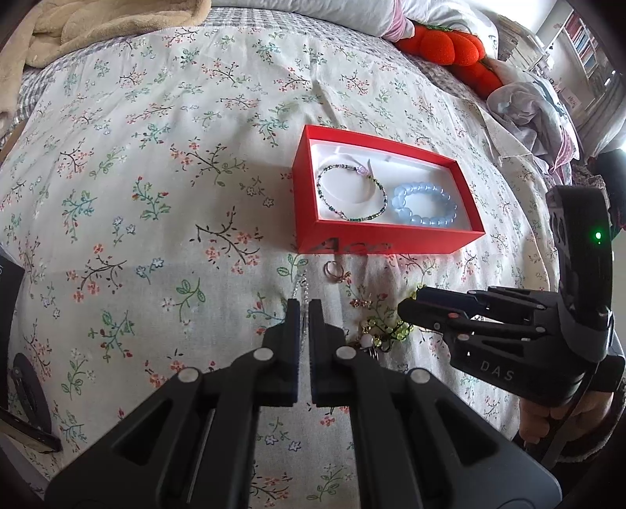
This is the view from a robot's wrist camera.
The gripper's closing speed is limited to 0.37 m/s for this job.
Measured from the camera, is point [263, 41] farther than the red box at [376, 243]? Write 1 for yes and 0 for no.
1
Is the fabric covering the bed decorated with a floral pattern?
Yes, it is floral.
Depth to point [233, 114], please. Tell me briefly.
The distance between the lens and point [233, 114] is 24.3 centimeters.
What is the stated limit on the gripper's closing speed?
0.37 m/s
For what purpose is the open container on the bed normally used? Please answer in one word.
Storage
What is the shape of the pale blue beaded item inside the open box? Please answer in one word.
Round
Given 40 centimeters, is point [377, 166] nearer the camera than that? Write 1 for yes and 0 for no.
1
